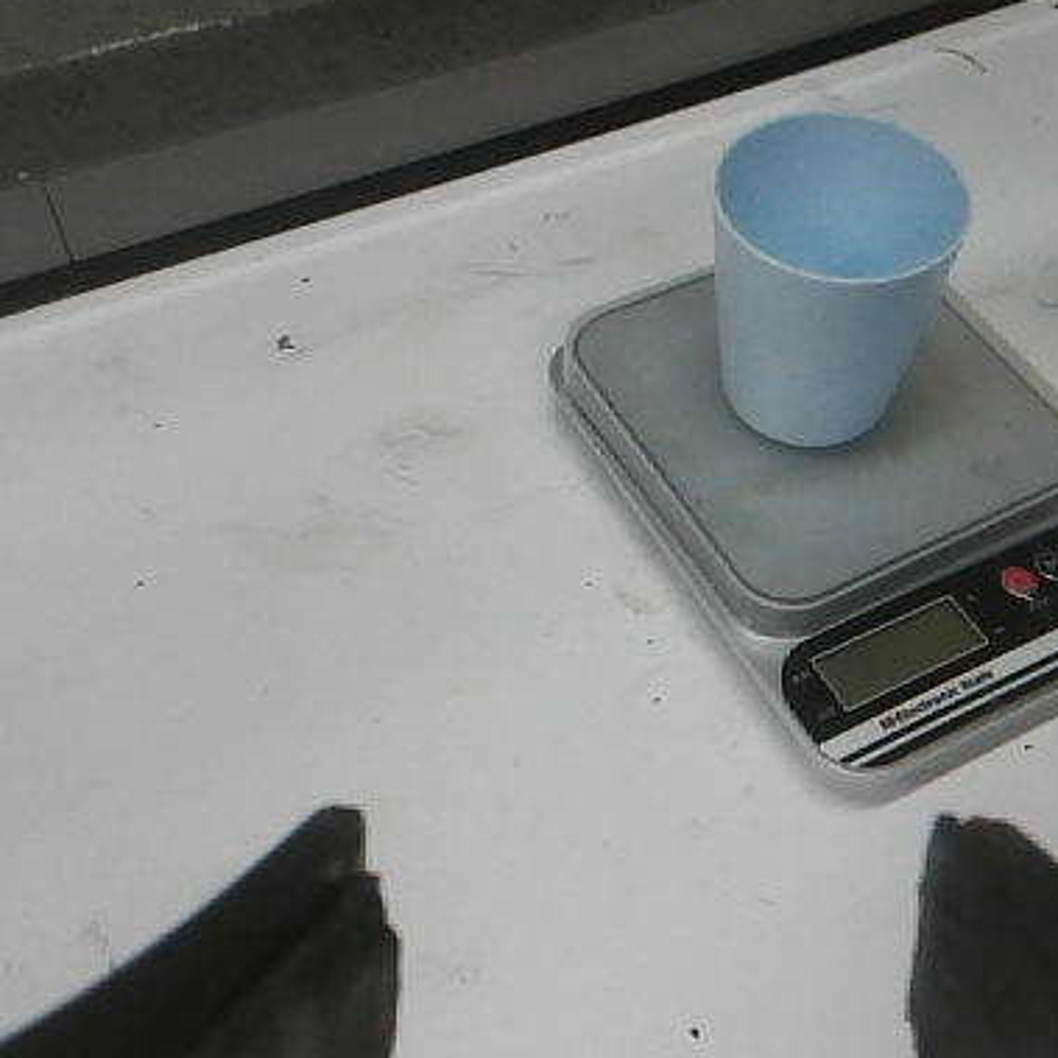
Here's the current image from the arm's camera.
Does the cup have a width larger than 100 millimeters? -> No.
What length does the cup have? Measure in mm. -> 101 millimeters.
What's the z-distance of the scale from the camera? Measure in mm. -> 440 millimeters.
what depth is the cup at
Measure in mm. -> 374 millimeters.
